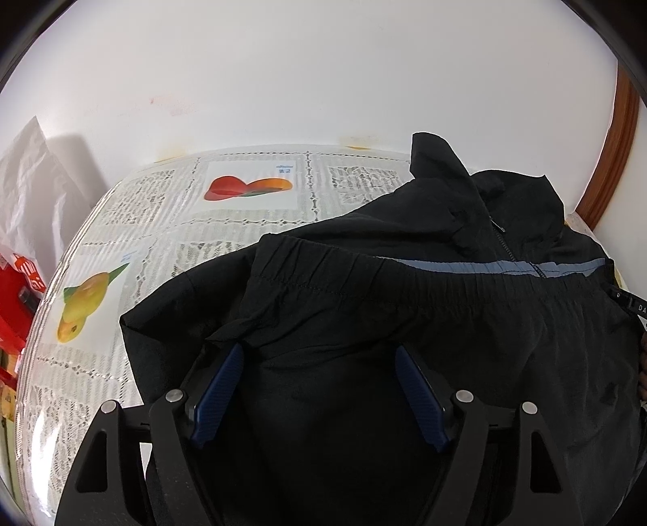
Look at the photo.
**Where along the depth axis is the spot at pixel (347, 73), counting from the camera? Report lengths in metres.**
0.197m

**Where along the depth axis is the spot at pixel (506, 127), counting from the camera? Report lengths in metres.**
0.229m

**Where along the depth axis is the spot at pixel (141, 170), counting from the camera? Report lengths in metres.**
0.235m

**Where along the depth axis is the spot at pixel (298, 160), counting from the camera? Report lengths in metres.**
0.247m

